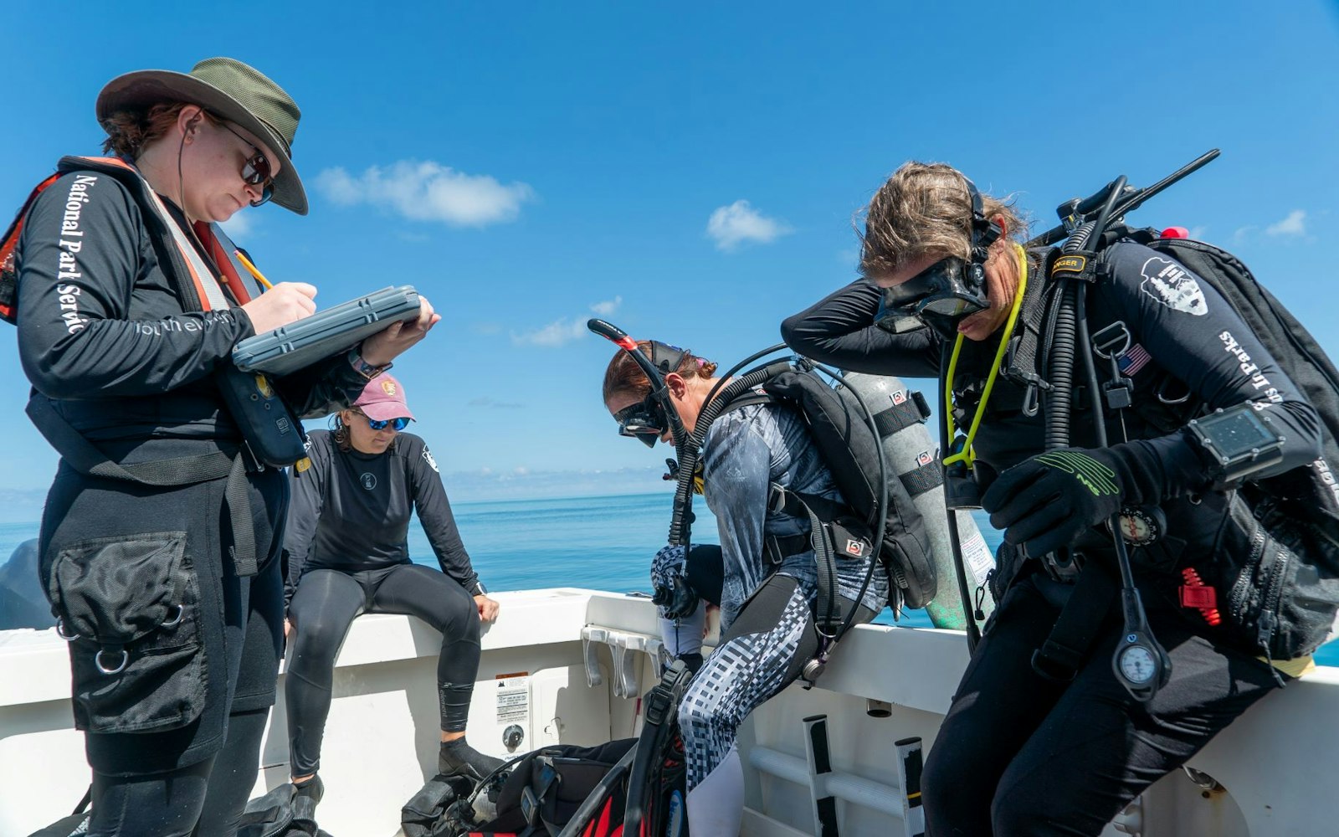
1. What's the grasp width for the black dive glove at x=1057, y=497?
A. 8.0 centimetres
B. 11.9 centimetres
B
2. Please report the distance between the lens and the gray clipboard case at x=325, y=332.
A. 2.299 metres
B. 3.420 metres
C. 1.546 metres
C
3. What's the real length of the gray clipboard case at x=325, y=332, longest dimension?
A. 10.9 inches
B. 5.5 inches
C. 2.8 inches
A
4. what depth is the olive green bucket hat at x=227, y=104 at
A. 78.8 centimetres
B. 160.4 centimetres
B
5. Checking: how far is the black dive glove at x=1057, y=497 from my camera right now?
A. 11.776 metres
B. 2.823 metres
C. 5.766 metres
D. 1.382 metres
D
